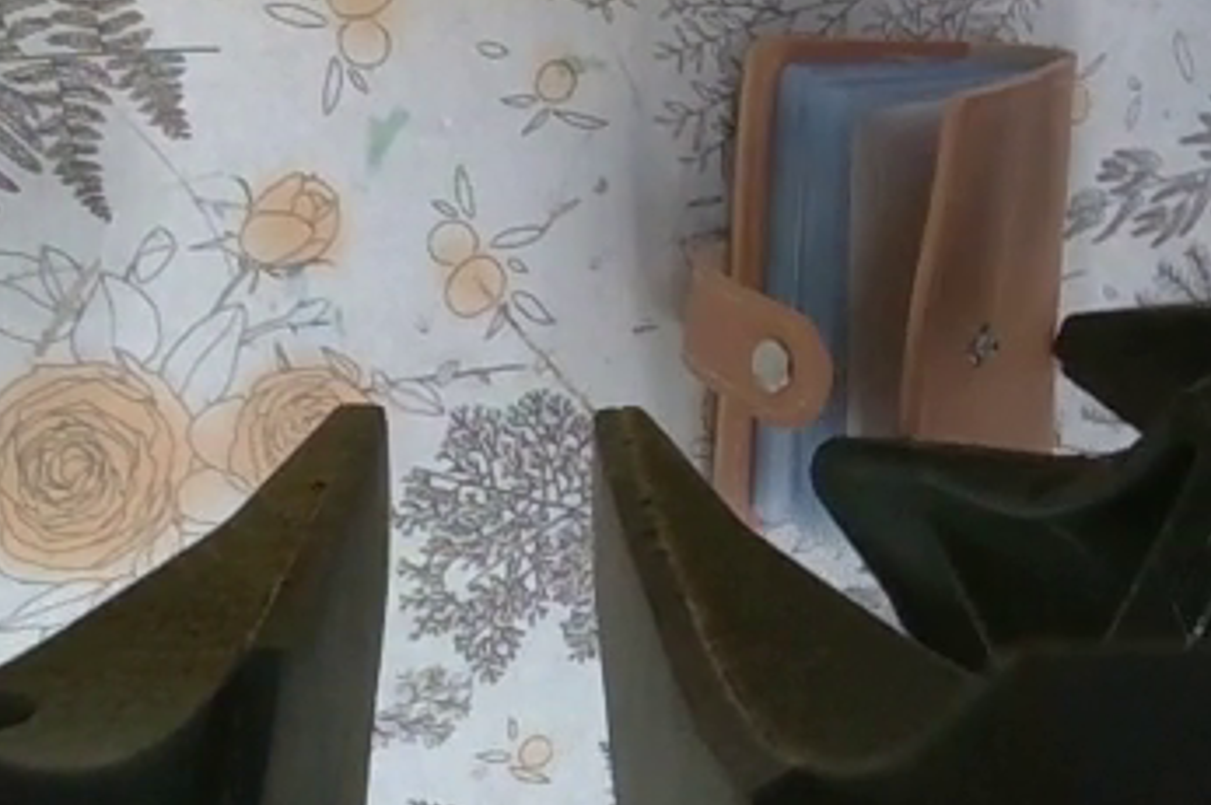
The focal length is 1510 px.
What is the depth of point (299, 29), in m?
0.267
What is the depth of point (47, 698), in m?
0.073
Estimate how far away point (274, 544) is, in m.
0.102
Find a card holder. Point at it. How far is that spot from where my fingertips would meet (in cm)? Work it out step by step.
Where the fingertips would meet: at (496, 416), depth ≈ 14.9 cm
Card holder: at (887, 348), depth ≈ 27.9 cm
Ahead = object depth − fingertip depth = 27.9 − 14.9 = 13.0 cm
Right of the fingertips ≈ 7.1 cm
Down from the fingertips ≈ 0.4 cm
Total distance = √(ahead² + right² + down²) = √(13.0² + 7.1² + 0.4²) = 14.8 cm
